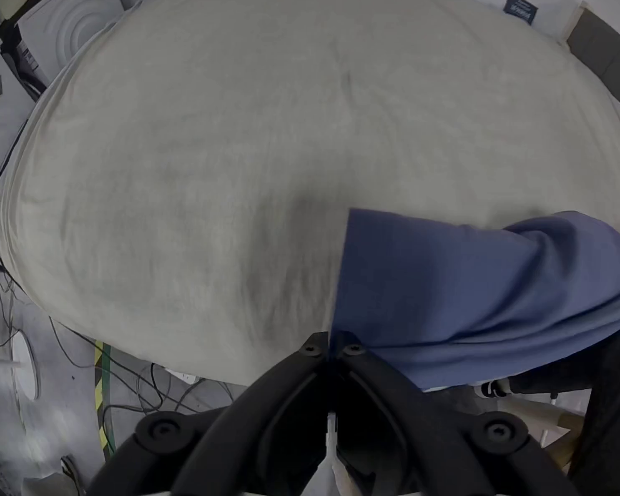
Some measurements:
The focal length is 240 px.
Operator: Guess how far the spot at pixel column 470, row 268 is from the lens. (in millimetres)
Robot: 131mm.
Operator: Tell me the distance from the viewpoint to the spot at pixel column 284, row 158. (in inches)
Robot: 6.5in.
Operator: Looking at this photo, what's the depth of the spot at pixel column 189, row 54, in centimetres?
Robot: 21.6cm.
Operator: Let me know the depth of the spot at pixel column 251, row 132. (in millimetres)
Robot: 173mm.
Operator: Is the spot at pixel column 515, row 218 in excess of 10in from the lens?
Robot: No.
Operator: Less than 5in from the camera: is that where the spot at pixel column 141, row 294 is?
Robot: No.
